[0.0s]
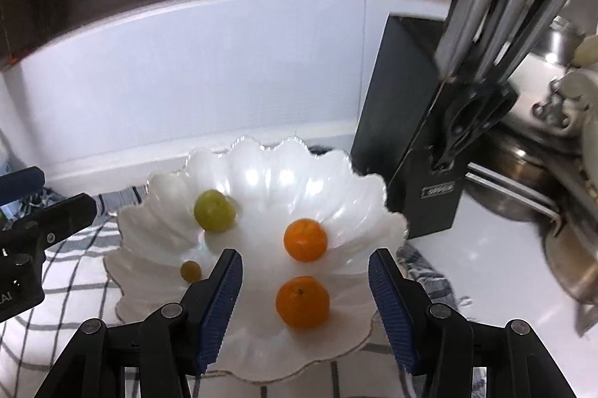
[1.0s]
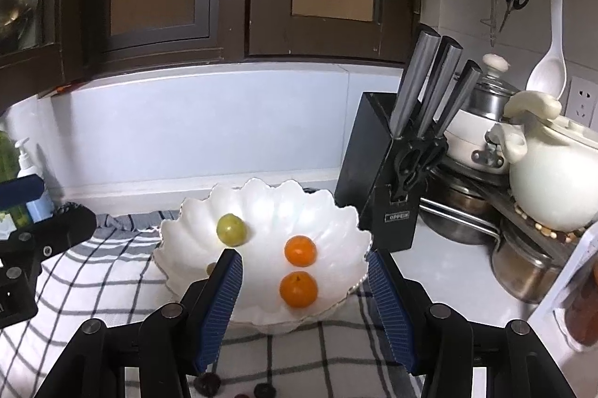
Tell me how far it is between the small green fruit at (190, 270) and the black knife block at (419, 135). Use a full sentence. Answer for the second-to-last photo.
The vector from the small green fruit at (190, 270) to the black knife block at (419, 135) has a length of 24.9 cm.

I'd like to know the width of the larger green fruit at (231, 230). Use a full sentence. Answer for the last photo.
The span of the larger green fruit at (231, 230) from edge to edge is 5.2 cm.

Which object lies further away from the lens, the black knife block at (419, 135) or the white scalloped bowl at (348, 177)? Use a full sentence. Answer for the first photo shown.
Comparing how far the black knife block at (419, 135) and the white scalloped bowl at (348, 177) are from the camera, the farther is the white scalloped bowl.

